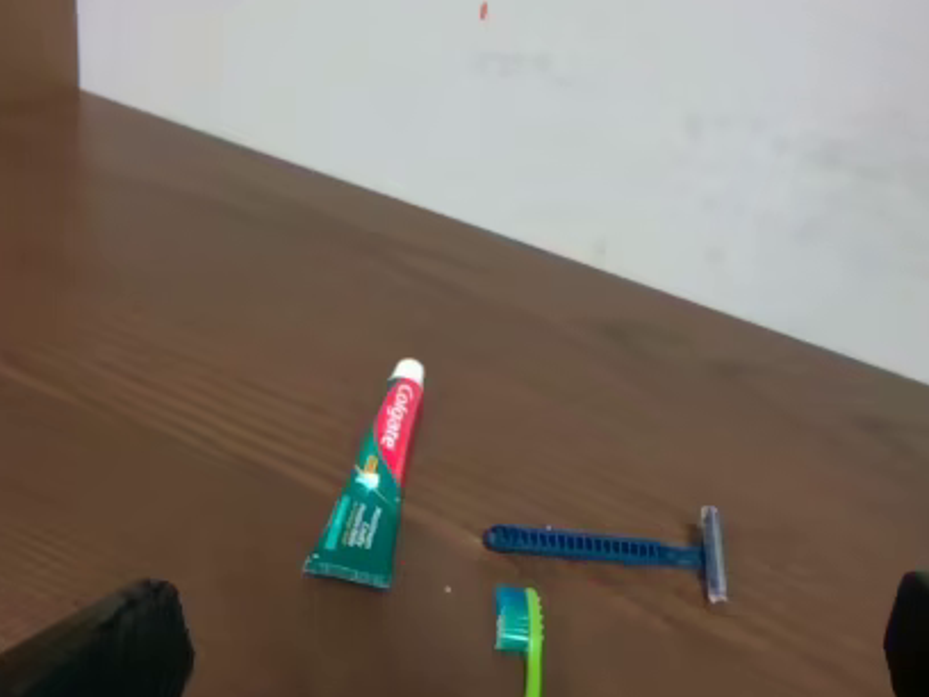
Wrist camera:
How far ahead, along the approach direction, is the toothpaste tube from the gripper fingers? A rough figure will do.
159 millimeters
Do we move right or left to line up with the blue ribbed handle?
right
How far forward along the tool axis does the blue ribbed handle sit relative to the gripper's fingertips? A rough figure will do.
196 millimeters
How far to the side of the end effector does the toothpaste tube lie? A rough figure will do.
left by 68 millimeters
